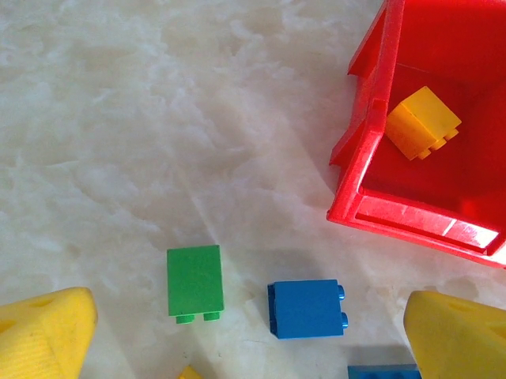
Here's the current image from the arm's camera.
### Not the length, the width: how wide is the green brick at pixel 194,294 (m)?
0.031 metres

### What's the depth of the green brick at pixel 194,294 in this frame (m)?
0.178 metres

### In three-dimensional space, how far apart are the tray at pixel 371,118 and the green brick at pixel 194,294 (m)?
0.140 metres

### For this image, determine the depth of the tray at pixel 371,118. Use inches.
6.7 inches

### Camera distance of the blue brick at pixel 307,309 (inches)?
7.1 inches

